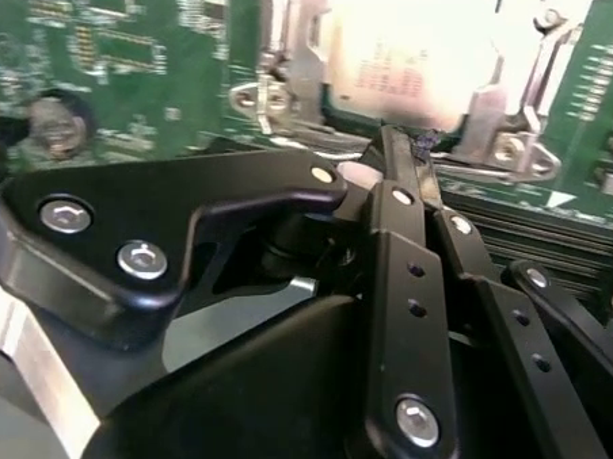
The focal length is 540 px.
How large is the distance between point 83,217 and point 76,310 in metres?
0.01

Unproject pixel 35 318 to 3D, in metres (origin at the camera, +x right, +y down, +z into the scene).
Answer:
(-0.034, 0.011, 0.072)

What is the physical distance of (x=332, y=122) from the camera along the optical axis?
0.16 meters

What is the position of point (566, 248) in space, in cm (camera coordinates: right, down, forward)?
(8.4, 0.6, 16.8)

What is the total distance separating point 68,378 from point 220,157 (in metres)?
0.05

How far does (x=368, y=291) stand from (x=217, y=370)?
0.091ft

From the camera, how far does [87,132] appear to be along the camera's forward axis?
0.19m

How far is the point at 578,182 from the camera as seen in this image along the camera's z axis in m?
0.15

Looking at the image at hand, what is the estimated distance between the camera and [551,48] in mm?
131

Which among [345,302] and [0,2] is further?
[0,2]

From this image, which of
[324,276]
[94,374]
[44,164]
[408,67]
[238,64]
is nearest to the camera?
[94,374]

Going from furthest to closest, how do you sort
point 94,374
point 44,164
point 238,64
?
point 44,164 > point 238,64 > point 94,374

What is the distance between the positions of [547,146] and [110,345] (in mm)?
130

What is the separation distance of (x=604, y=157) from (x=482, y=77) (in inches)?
1.79

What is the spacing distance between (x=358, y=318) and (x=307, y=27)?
9.2 centimetres

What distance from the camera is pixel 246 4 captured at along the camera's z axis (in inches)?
5.98

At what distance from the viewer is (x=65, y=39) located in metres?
0.18

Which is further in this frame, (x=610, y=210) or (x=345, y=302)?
(x=610, y=210)

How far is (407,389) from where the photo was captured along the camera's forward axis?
0.07 meters

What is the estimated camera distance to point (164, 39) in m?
0.17

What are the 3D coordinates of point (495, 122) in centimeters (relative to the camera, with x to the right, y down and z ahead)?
(5.3, -3.0, 14.5)

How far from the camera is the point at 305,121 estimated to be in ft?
0.53

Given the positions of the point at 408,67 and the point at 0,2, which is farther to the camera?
the point at 0,2
